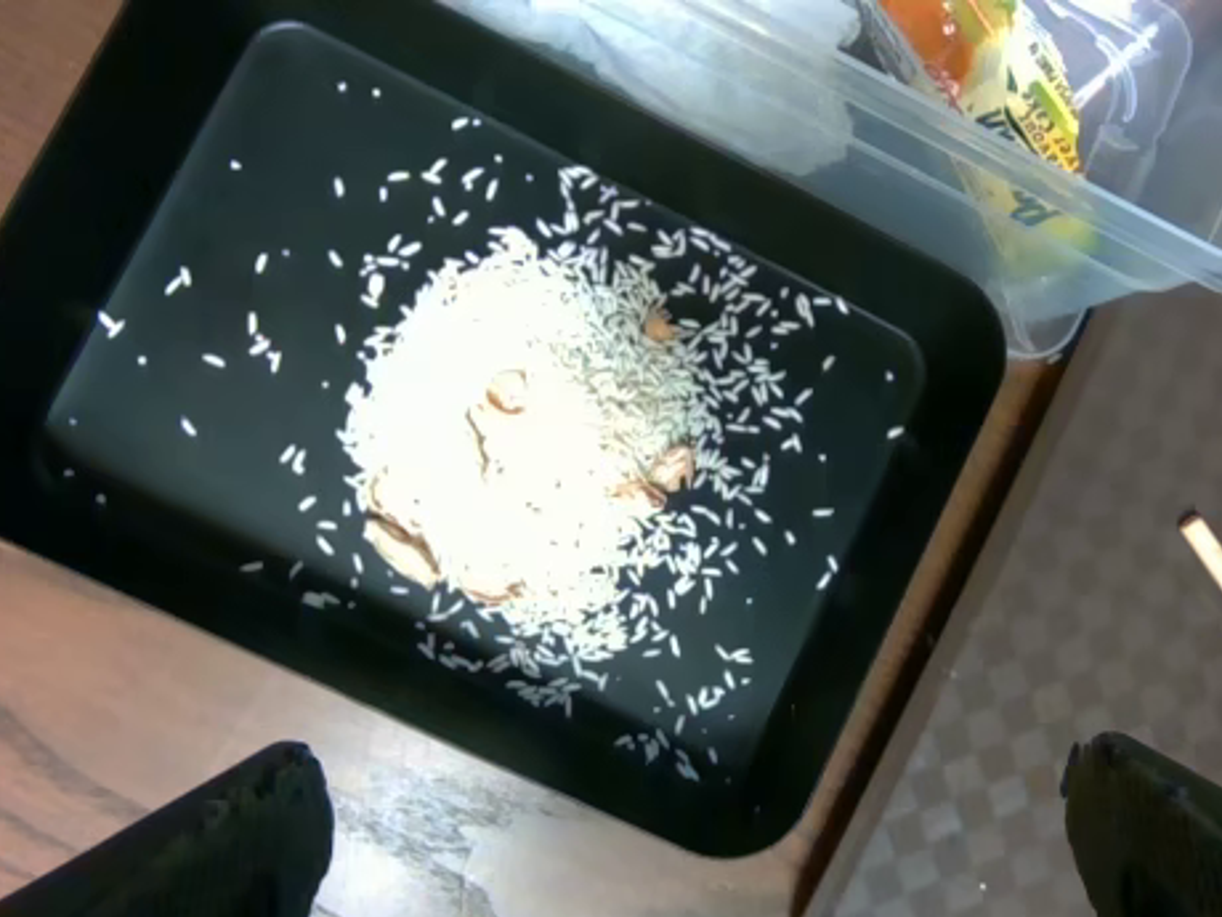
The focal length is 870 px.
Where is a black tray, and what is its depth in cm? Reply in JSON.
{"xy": [43, 450], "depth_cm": 26.6}
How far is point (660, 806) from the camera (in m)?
0.270
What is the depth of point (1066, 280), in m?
0.261
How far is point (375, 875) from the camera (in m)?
0.275
